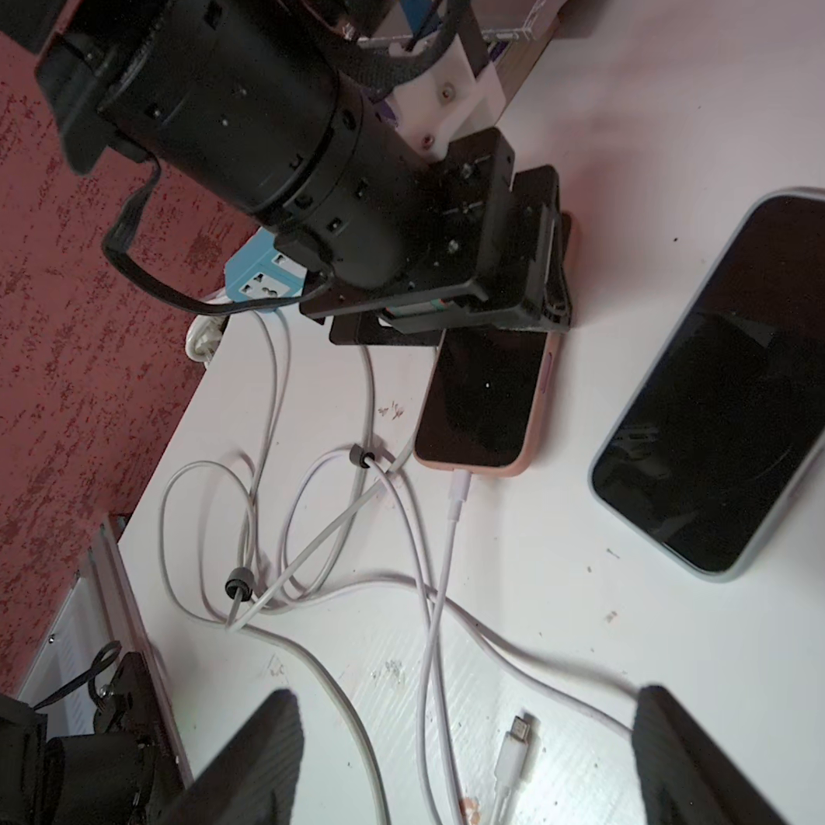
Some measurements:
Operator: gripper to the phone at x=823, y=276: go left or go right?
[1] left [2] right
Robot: [2] right
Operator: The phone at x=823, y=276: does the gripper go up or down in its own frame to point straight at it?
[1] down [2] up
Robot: [2] up
